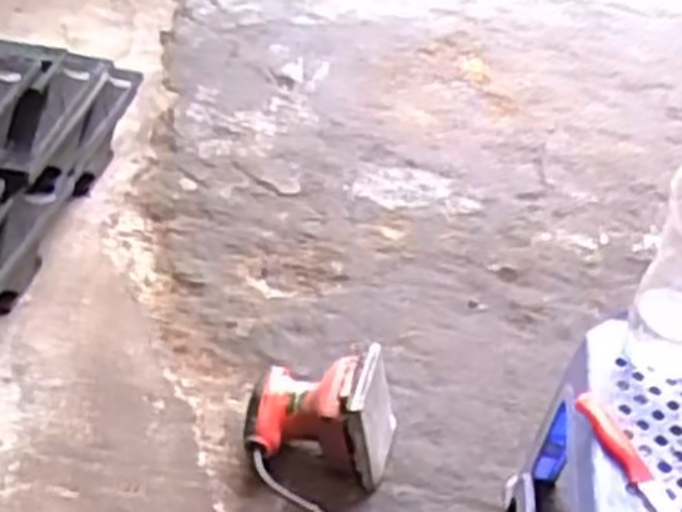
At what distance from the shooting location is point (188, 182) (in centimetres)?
138.2

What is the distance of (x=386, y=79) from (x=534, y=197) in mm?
370

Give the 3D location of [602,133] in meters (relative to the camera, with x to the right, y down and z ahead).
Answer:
(0.418, -0.195, 1.646)

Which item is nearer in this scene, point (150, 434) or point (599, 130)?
point (150, 434)

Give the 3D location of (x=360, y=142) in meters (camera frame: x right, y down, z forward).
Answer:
(0.029, -0.171, 1.566)

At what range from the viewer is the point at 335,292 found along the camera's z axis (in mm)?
1252

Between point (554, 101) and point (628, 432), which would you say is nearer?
point (628, 432)

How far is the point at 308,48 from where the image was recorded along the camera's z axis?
1791 mm

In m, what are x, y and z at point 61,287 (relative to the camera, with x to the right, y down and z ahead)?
(-0.325, 0.037, 1.211)

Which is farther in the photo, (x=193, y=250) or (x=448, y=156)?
(x=448, y=156)

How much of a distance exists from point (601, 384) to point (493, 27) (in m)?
1.177

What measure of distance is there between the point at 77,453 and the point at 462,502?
382 millimetres

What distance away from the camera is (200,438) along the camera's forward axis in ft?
3.439

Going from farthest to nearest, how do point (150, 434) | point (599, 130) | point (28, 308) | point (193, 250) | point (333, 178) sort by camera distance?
point (599, 130)
point (333, 178)
point (193, 250)
point (28, 308)
point (150, 434)

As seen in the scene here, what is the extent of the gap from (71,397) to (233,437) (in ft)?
0.560

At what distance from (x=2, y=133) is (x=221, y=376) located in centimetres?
34.1

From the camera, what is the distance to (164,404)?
3.513 feet

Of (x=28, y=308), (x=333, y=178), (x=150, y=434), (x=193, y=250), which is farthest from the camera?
(x=333, y=178)

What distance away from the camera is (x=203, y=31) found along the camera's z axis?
69.87 inches

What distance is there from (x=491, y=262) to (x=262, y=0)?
2.908 ft

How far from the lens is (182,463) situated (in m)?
1.017

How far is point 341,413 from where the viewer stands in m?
0.968

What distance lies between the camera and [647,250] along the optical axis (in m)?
1.365
